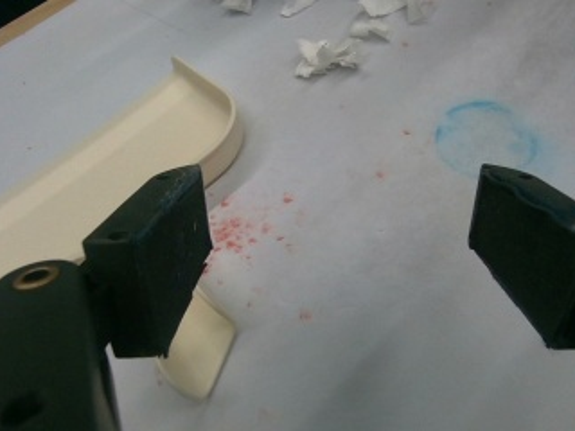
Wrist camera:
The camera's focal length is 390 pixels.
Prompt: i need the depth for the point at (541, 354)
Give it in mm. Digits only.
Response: 126

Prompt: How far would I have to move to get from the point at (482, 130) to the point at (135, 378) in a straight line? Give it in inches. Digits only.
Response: 7.5

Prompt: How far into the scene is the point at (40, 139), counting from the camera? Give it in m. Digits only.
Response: 0.272

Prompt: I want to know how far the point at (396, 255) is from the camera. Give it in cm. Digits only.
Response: 16.0

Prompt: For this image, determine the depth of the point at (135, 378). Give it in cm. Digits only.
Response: 16.2

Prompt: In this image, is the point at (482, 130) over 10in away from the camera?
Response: No.

